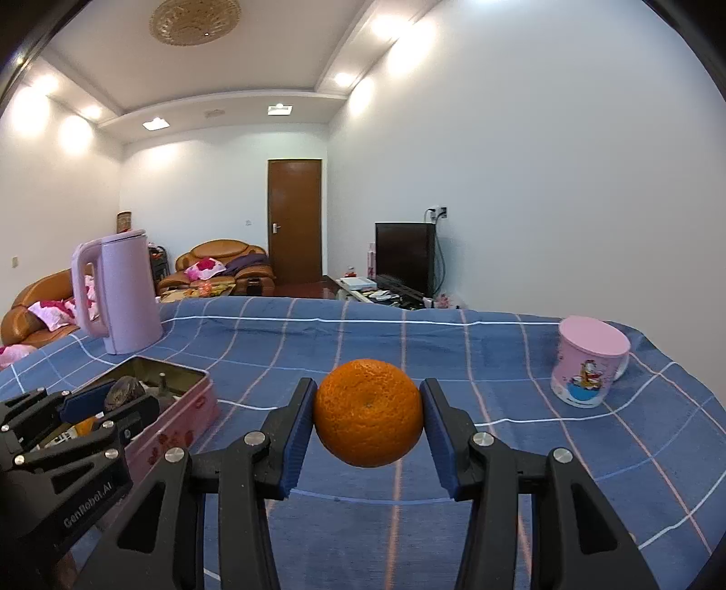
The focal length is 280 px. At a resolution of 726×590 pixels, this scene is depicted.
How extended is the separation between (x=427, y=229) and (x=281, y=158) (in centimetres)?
339.6

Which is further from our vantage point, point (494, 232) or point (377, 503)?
point (494, 232)

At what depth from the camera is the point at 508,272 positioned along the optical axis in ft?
3.874

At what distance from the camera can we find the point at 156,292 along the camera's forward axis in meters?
2.780

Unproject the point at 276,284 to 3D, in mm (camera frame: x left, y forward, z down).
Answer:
(1414, 4243, -438)

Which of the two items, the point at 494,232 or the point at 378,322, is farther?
the point at 494,232

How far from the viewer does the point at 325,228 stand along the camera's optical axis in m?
4.311

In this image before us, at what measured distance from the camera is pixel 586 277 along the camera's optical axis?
0.789 meters

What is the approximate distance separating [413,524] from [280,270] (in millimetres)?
4384

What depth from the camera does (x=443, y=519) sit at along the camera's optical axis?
14.5 centimetres

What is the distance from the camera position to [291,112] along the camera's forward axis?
324.4cm

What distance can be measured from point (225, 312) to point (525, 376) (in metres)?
0.478

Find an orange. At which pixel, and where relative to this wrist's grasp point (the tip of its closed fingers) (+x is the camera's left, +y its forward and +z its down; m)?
(369, 420), offset (0.000, -0.035, 0.002)

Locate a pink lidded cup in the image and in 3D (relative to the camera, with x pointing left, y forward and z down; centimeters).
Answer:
(590, 361), at (-24.3, 22.6, 5.3)

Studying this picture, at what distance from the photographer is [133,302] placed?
1.195 ft

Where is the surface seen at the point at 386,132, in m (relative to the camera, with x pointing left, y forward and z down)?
(-0.182, 2.084, -1.585)

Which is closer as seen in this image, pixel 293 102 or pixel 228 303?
pixel 228 303

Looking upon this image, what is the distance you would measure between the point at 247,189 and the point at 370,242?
2419 mm

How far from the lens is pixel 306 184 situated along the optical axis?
402.3cm

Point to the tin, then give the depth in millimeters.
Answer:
(182, 427), 193 millimeters
